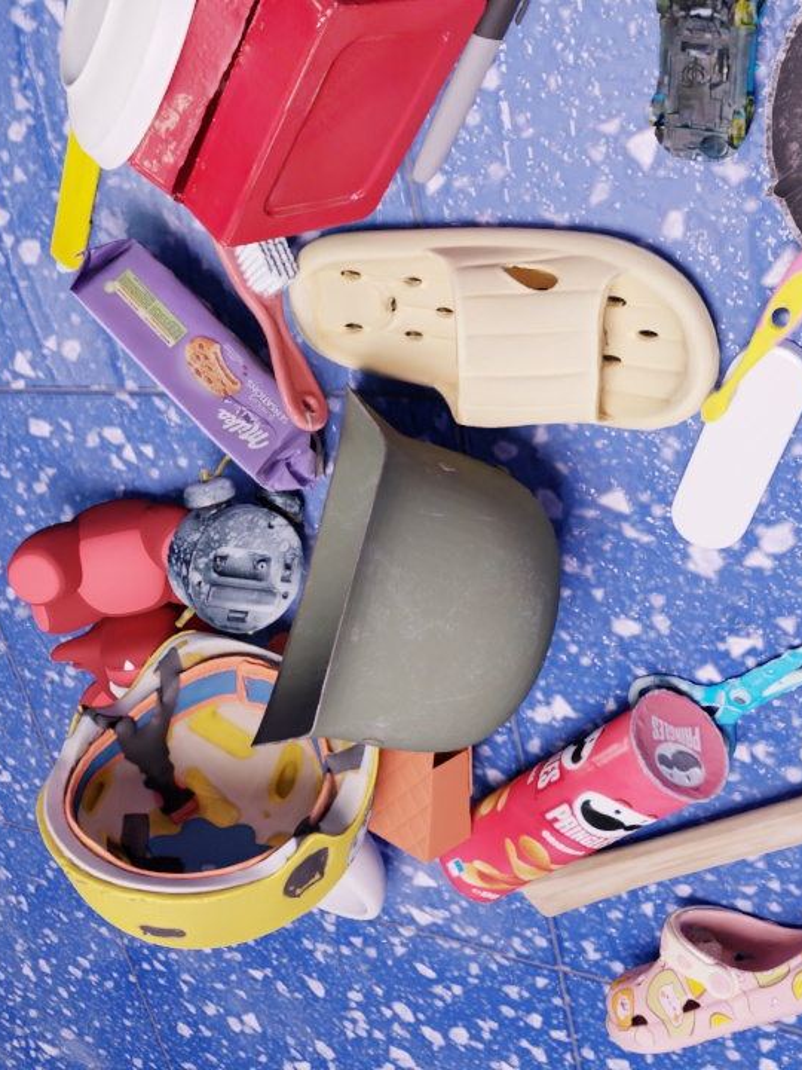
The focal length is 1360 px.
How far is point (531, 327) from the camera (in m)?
0.731
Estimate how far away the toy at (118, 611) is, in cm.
103.2
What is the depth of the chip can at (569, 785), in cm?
92.0
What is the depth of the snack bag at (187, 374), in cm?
87.8
